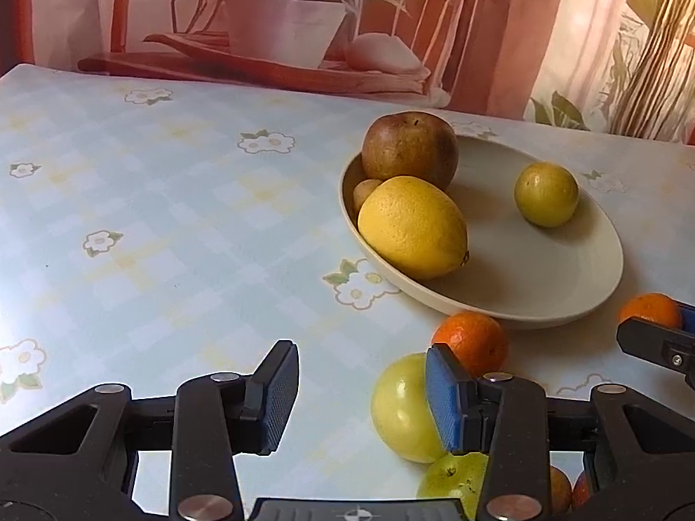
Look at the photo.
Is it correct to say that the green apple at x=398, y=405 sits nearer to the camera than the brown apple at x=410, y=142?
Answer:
Yes.
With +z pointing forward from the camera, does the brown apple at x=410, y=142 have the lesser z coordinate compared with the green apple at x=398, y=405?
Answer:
No.
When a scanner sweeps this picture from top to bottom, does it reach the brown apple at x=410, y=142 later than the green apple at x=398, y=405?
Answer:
No.
